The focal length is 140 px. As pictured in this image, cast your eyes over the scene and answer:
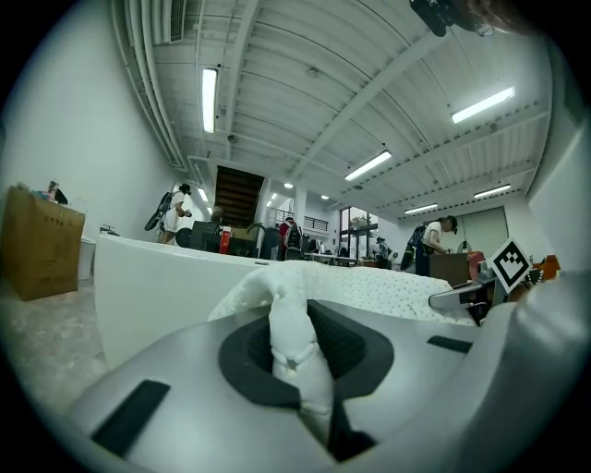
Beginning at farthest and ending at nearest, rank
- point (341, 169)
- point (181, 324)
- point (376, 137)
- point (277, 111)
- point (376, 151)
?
point (341, 169)
point (376, 151)
point (376, 137)
point (277, 111)
point (181, 324)

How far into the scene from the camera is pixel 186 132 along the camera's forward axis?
2049 millimetres

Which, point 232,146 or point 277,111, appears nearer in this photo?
point 277,111

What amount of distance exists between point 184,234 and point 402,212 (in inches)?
276.51

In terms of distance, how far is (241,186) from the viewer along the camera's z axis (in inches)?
146.64

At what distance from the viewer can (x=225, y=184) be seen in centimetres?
353.0

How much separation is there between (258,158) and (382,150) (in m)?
2.720

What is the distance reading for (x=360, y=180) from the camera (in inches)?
135.04

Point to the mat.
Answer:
(369,283)

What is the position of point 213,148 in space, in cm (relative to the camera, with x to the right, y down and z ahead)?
(-190.1, -200.1, 261.4)

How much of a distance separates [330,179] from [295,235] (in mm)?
2137

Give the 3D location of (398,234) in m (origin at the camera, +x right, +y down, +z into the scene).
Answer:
(4.149, -0.059, 4.992)

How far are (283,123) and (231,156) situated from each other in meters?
1.564

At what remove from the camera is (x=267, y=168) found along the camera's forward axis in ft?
10.717

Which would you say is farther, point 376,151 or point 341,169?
point 341,169

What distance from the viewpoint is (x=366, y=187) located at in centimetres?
349.4

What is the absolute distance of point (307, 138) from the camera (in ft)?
7.637

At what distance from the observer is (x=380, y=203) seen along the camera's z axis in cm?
448.7
